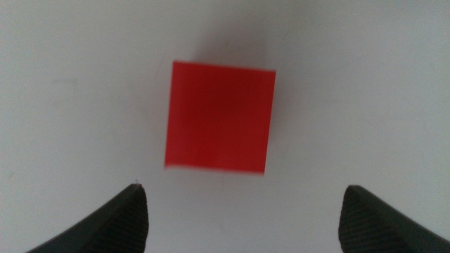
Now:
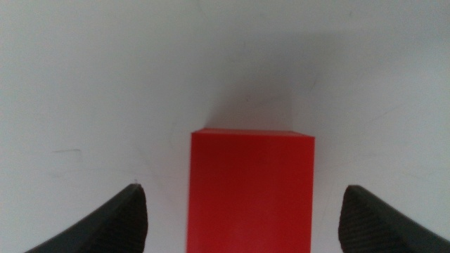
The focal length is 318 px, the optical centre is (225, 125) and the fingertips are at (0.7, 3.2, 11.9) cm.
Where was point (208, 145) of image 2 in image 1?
[187, 74]
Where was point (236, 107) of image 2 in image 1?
[217, 50]
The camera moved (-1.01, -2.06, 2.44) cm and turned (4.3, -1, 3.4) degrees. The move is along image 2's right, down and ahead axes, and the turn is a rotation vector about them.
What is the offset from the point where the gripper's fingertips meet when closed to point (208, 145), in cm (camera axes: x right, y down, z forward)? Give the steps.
Match in image 1: (187, 74)
Lens distortion: small
Corrected for the turn = (187, 74) rotated by (-4.3, 1, -3.4) degrees = (191, 100)
Parallax in y = 100 - 145 = -45 px
Pixels from centre = 100 - 125 = -25 px
Depth = (focal length · move down - pixels from centre · move ahead) / parallax = (318 · (-2.06) - (-25) · 2.44) / (-45) = (-655.08 - (-61)) / (-45) = -594.08 / (-45) = 13.2 cm
Right of the camera = (x - centre x) · depth / focal length = (208 - 225) · 13.2 / 318 = -0.7 cm
Down from the camera = (y - centre y) · depth / focal length = (145 - 125) · 13.2 / 318 = 0.8 cm
Offset = (right, down, depth) - fingertips = (-0.7, 0.8, 13.2) - (0.7, 3.2, 11.9) = (-1.4, -2.4, 1.3) cm
If I closed now, would that point be between the fingertips? no
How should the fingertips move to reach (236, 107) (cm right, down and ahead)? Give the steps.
Match in image 1: (217, 50)
Lens distortion: small
Corrected for the turn = (217, 50) rotated by (-4.3, 1, -3.4) degrees = (219, 75)
Parallax in y = 75 - 107 = -32 px
Pixels from centre = 75 - 125 = -50 px
Depth = (focal length · move down - pixels from centre · move ahead) / parallax = (318 · (-2.06) - (-50) · 2.44) / (-32) = (-655.08 - (-122)) / (-32) = -533.08 / (-32) = 16.7 cm
Right of the camera = (x - centre x) · depth / focal length = (236 - 225) · 16.7 / 318 = 0.6 cm
Down from the camera = (y - centre y) · depth / focal length = (107 - 125) · 16.7 / 318 = -0.9 cm
Offset = (right, down, depth) - fingertips = (0.6, -0.9, 16.7) - (0.7, 3.2, 11.9) = (-0.1, -4.1, 4.8) cm
If I closed now, would that point be between the fingertips? no
